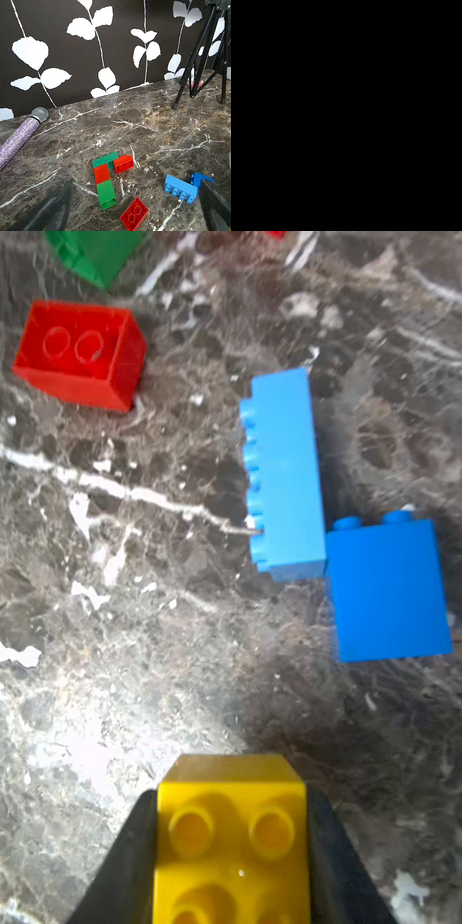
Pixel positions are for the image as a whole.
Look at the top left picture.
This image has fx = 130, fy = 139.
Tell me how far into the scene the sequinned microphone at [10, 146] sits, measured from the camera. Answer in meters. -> 0.354m.
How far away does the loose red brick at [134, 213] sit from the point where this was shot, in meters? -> 0.248m.
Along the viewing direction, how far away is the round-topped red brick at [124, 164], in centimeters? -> 31.3cm.
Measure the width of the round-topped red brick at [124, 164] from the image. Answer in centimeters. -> 4.8cm.
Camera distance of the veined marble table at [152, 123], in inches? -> 17.9in.
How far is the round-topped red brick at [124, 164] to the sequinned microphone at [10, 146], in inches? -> 12.5in.
